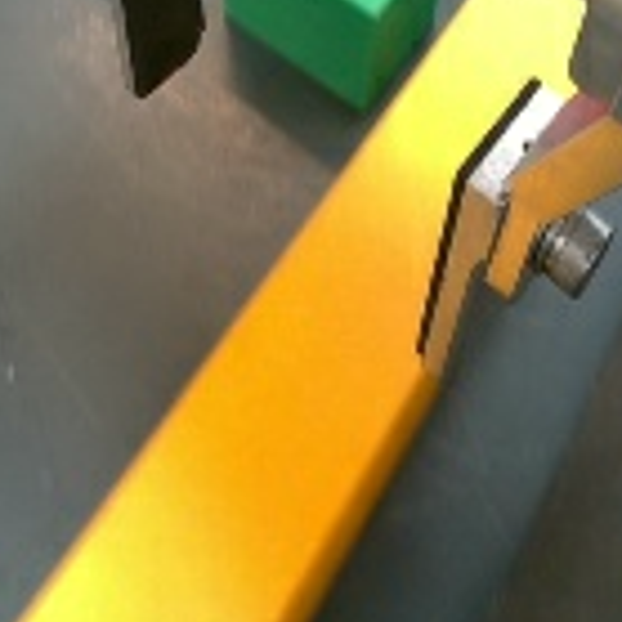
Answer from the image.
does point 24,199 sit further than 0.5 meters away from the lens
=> Nope.
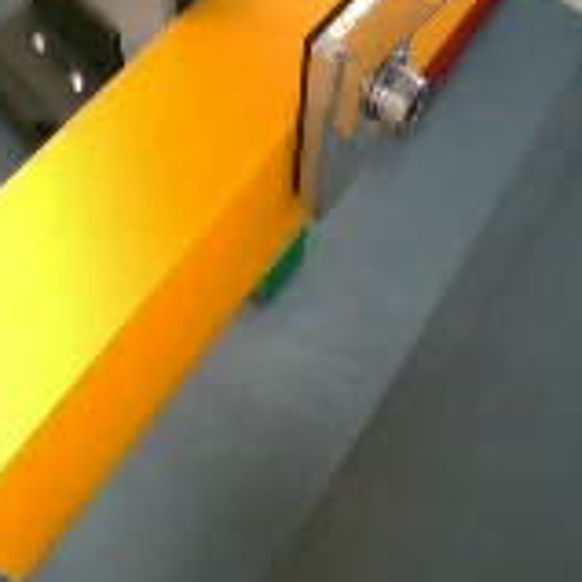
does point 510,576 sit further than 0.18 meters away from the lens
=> Yep.
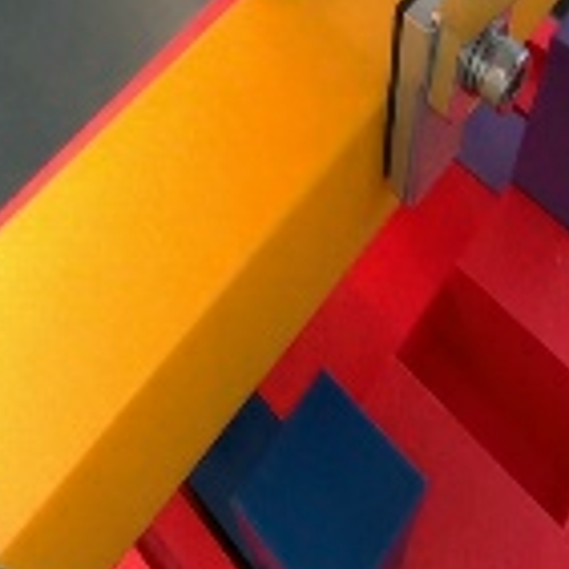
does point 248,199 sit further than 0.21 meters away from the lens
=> Nope.
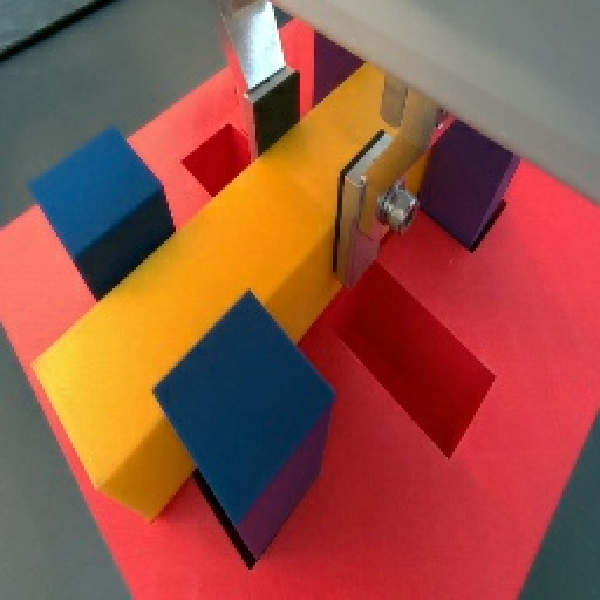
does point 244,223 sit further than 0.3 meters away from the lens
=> Nope.
